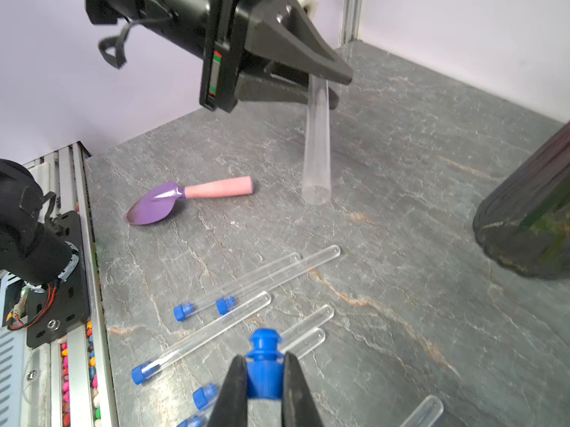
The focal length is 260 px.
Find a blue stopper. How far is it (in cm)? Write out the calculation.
Location: (264, 369)
Opposite edges: (247, 364), (282, 364)
Span in pixels = 282 − 247 = 35 px
True span ≈ 1.2 cm
Depth = focal length × true span / span in pixels = 260 × 1.2 / 35 = 8.9 cm
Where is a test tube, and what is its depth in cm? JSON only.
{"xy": [254, 304], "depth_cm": 29.8}
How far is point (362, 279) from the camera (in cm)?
30.0
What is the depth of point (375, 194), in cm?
36.9
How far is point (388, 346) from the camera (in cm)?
25.8
